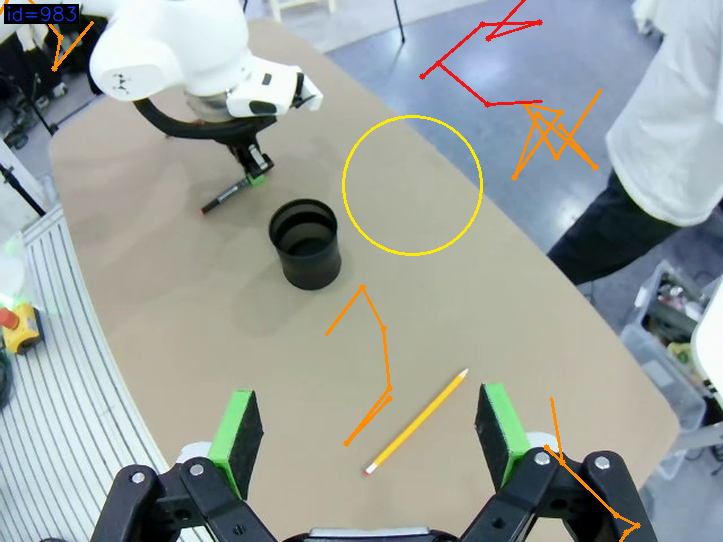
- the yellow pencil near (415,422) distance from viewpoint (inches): 18.7
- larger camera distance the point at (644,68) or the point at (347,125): point at (644,68)
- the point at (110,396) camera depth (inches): 24.2
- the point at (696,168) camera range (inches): 23.0
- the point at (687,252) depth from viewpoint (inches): 65.5
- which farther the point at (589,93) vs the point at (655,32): point at (655,32)
